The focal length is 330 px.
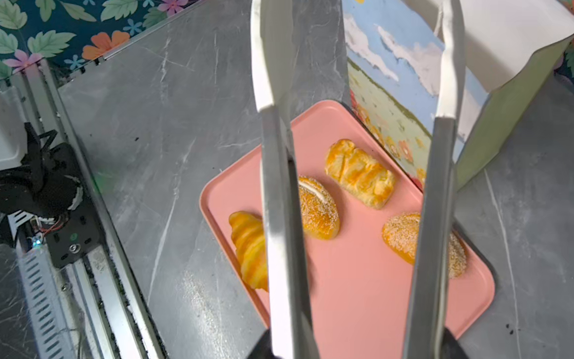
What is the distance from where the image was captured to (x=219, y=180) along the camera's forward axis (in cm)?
56.6

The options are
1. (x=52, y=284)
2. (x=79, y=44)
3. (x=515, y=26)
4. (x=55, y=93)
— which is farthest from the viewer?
(x=79, y=44)

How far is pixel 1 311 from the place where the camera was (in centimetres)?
57.2

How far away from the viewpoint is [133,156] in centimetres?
63.1

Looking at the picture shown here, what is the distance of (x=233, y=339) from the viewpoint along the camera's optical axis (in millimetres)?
479

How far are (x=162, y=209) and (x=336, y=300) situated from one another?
307 mm

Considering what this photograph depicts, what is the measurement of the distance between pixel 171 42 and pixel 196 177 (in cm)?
30.2

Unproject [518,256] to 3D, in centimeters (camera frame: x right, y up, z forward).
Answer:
(31.8, -10.0, 41.1)

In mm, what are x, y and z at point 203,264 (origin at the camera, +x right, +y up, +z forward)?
(-113, -114, 527)

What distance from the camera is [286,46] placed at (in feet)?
0.393

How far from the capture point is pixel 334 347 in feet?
1.432

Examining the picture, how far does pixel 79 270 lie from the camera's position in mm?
570

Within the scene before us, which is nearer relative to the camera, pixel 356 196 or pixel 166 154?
pixel 356 196

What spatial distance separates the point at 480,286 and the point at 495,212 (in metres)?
0.104

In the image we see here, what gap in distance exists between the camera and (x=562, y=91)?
46.9 cm

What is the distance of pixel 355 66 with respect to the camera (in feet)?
1.448

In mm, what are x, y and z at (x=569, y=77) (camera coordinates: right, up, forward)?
(491, 165, 485)

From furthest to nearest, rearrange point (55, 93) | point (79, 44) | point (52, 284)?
point (79, 44) → point (55, 93) → point (52, 284)

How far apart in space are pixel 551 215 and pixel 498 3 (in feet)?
0.985

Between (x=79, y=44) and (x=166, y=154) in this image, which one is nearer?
(x=166, y=154)

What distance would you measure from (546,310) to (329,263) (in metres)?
0.287

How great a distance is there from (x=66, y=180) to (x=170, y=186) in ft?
0.490

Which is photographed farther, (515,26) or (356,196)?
(356,196)
